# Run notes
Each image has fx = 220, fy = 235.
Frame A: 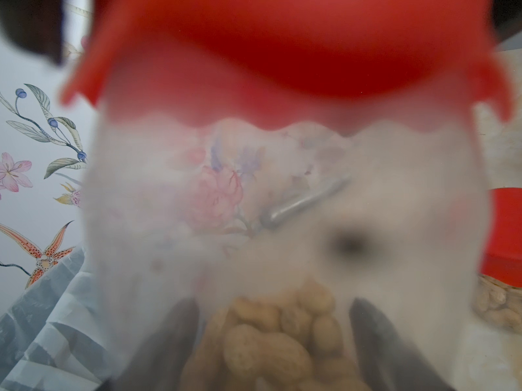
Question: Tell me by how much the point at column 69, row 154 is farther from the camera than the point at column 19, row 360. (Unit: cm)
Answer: 23.4 centimetres

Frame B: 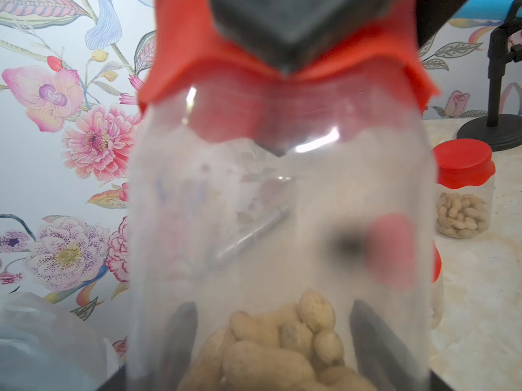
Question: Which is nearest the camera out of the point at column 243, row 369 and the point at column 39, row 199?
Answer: the point at column 243, row 369

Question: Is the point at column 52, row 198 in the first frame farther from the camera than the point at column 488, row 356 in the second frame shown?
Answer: yep

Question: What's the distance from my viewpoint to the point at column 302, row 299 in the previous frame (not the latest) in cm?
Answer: 17.0 centimetres

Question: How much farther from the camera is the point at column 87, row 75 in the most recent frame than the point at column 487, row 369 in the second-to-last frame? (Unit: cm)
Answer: 17.4 centimetres

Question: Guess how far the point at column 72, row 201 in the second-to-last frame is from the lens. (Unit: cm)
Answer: 41.9 centimetres

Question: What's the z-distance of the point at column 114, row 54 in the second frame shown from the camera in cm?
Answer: 38.4 centimetres

